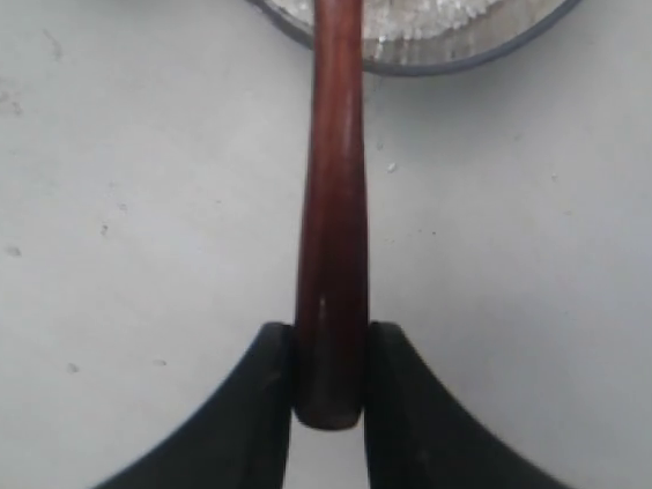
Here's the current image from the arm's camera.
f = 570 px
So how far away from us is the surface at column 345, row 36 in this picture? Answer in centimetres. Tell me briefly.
10.6 cm.
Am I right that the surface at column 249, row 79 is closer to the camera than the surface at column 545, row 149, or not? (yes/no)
Yes.
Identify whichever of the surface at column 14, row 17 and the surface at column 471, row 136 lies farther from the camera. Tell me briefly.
That would be the surface at column 471, row 136.
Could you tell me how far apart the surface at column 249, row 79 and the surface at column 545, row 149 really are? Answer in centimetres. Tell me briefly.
About 14.1 cm apart.
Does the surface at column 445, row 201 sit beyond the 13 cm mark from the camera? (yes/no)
Yes.
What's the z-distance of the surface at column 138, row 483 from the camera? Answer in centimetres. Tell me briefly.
It's about 6.6 cm away.
